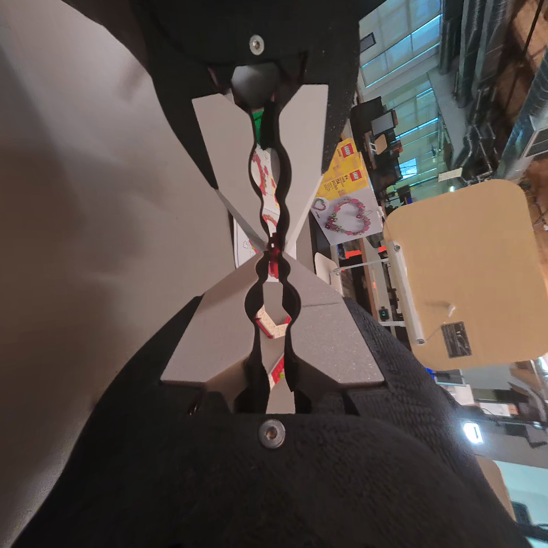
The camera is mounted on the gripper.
Checking: how far is the lego box located at 347,204 from my camera right now?
About 54 cm.

Which of the two, the wooden chair located at 462,267 or the spot at pixel 95,338, is further from the camera?
The wooden chair located at 462,267 sits farther back.

How much distance lies between the wooden chair located at 462,267 and the spot at pixel 62,338, point to point?
It comes to 58 cm.

how far away is the spot at pixel 507,406 from the camera in this shot
The spot at pixel 507,406 sits about 420 cm away.

In this photo, does the spot at pixel 74,402 lie less than 23 cm from the point the shot was taken from?
yes

Calculate the distance from the spot at pixel 95,338 to the lego box located at 347,204.
Around 52 cm, point to point.

distance from camera to the spot at pixel 310,6?
Depth: 9 cm.

